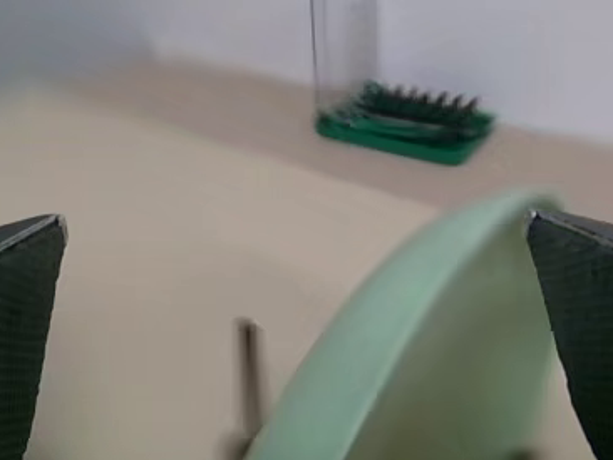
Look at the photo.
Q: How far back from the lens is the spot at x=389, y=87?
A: 74.1 centimeters, roughly.
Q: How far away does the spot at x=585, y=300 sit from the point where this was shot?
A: About 8.9 centimeters.
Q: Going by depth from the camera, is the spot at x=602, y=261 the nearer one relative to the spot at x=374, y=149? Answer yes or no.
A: Yes.
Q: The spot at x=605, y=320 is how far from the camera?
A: 8.4 centimeters.
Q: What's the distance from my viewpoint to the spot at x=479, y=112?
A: I'd estimate 69.1 centimeters.
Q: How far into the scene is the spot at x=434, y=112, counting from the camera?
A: Approximately 67.7 centimeters.
